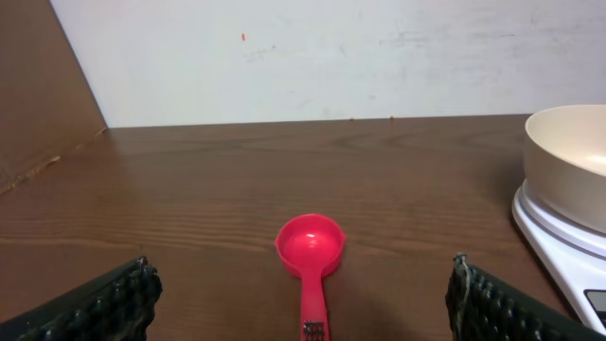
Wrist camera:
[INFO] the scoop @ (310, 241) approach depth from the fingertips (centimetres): 17.9
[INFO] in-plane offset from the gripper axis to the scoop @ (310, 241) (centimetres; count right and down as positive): [0.5, 13.0]
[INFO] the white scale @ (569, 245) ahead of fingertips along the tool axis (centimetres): 14.1
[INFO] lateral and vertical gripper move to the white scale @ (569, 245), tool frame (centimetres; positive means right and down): [23.2, 10.5]
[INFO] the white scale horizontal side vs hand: right
